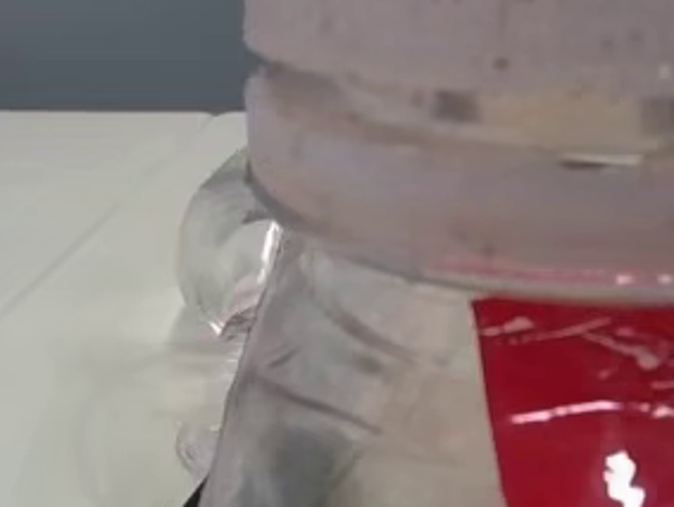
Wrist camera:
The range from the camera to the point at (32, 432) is 33.2 cm.
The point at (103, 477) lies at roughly 30.5 cm from the camera.
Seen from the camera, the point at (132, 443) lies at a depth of 31.9 cm.
